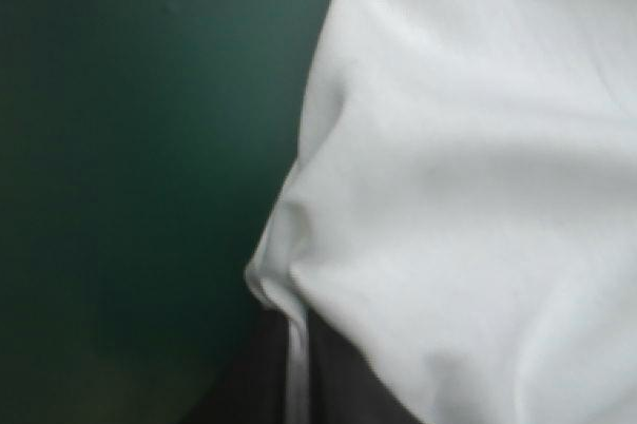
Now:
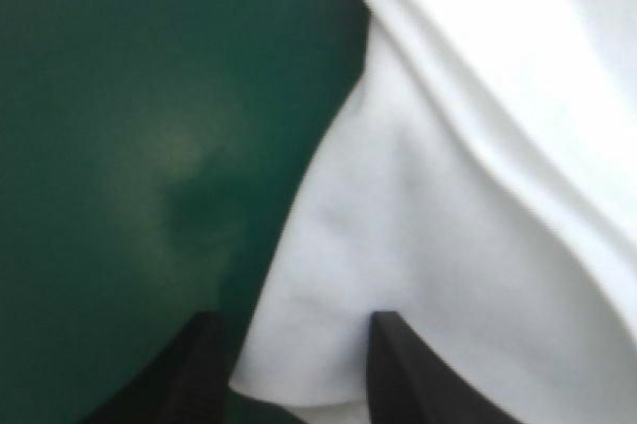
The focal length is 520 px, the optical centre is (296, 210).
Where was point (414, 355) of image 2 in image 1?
on the gripper
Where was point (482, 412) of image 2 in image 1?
on the gripper
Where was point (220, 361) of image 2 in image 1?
on the gripper
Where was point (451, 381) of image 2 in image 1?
on the gripper
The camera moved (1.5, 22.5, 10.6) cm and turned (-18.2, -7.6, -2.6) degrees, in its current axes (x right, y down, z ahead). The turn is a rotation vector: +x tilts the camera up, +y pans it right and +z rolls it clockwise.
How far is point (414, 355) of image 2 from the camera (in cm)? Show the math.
Same point in image 1: it moves with the camera, so can't triangulate
Depth by eye ~ 9.4 cm
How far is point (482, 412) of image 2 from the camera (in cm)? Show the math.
Same point in image 1: it moves with the camera, so can't triangulate
Depth by eye ~ 7.7 cm
